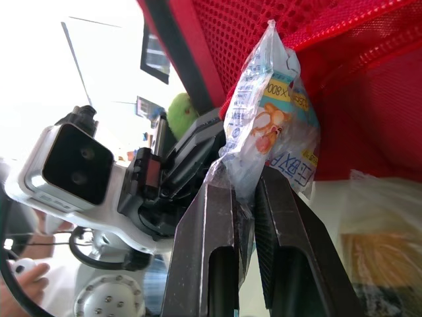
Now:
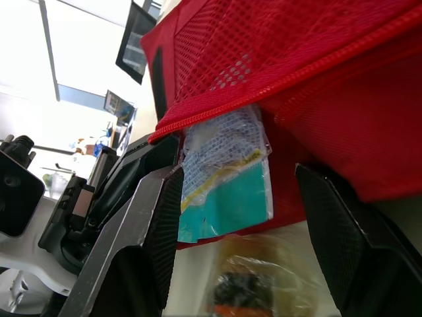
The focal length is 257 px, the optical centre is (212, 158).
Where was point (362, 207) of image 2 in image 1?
on the gripper
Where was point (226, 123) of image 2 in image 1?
moved
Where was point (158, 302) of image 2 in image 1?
on the gripper
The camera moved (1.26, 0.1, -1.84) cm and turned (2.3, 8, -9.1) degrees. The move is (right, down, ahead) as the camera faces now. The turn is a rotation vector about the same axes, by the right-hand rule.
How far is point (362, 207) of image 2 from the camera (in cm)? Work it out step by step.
Match in image 1: it moves with the camera, so can't triangulate
Depth ≈ 6.5 cm
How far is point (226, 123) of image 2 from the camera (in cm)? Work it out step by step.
Match in image 1: it moved, so can't triangulate
Depth ≈ 10.5 cm
